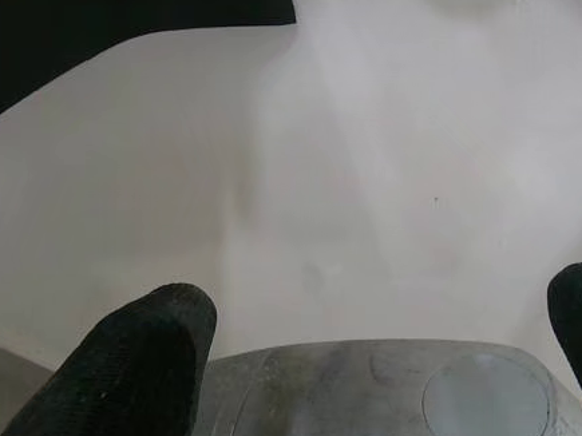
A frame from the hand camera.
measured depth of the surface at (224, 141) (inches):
15.8
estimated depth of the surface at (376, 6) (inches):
12.1
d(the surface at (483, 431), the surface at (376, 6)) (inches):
9.0
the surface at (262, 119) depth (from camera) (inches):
14.9
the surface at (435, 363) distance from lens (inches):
8.8
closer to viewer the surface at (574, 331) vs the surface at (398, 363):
surface at (574, 331)
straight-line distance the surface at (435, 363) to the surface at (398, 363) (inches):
0.7
